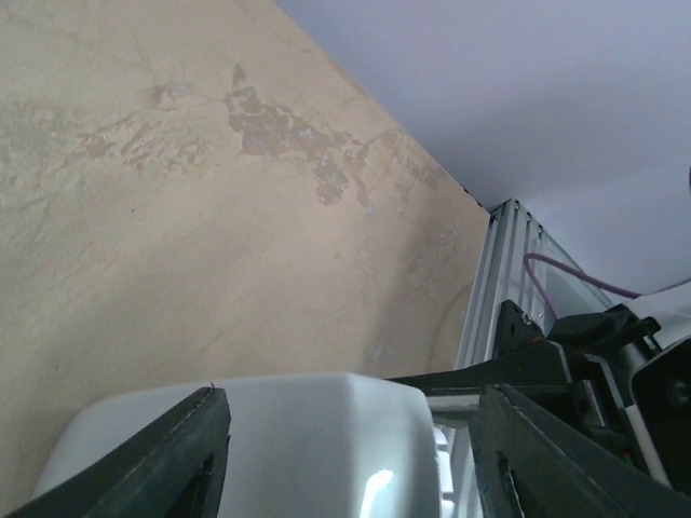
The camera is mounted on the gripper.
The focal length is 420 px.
[INFO] point (319, 296) camera depth: 35.6 centimetres
[INFO] point (327, 219) observed depth: 40.5 centimetres
[INFO] farther of point (34, 246) and point (208, 266): point (208, 266)
[INFO] farther one between point (278, 35) and point (56, 235): point (278, 35)
